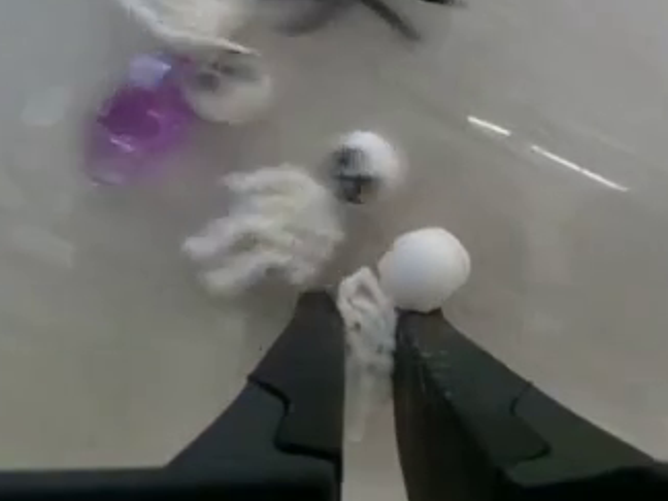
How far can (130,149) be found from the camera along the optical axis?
10.8cm

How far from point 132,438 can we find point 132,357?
0.049 ft

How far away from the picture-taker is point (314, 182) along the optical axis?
10.1 cm

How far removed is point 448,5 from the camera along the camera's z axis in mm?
104

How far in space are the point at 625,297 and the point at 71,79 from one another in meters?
0.099

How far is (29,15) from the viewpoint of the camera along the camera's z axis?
10.8cm

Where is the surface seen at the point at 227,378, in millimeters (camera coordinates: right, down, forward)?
(-18, 22, 117)

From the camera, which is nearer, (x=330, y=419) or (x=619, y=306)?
(x=330, y=419)

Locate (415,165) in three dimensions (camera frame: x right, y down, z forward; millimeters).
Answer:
(13, -14, 109)

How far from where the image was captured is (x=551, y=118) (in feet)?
0.351

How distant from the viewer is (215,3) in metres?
0.097

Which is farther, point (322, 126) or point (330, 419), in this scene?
point (322, 126)

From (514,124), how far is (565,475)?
0.063m

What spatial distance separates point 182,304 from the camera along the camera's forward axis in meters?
0.115

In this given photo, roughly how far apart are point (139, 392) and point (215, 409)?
0.014 metres

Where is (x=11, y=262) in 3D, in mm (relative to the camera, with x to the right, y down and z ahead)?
(-56, 2, 115)

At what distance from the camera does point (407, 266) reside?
0.106 metres

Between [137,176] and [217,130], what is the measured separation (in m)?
0.016

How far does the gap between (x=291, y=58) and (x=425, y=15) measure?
2.2cm

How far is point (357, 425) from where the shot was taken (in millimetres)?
116

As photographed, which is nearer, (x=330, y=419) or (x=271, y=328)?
(x=330, y=419)
